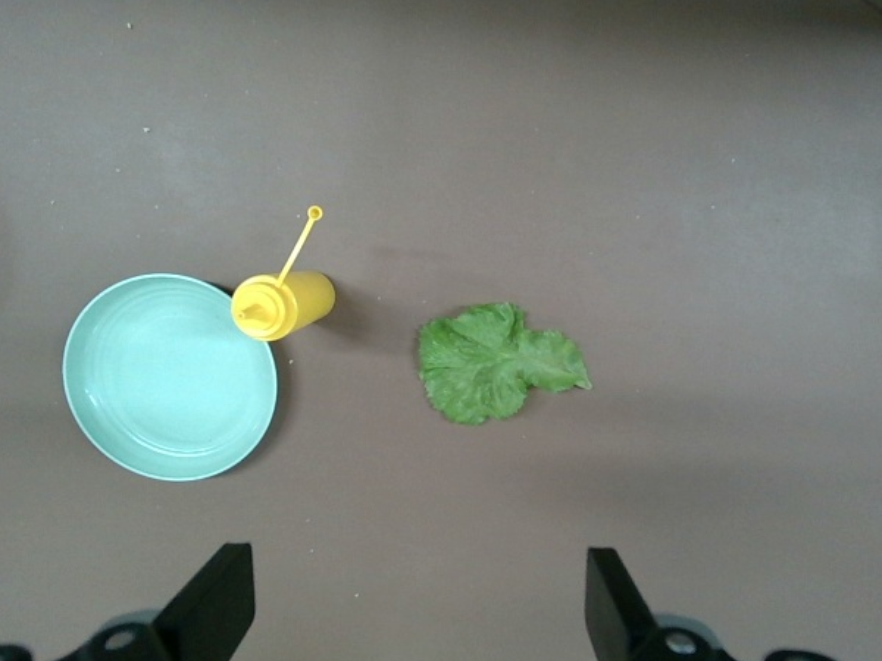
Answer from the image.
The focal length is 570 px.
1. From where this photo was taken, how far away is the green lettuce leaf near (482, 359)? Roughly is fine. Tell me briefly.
Estimated at 55 cm.
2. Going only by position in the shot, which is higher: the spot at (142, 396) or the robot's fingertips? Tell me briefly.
The spot at (142, 396) is higher in the shot.
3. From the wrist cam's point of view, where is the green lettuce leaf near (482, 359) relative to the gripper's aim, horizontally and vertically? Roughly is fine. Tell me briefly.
3 cm to the right and 1 cm up.
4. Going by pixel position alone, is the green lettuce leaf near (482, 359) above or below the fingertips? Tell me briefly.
The green lettuce leaf near (482, 359) appears above the fingertips in the picture.
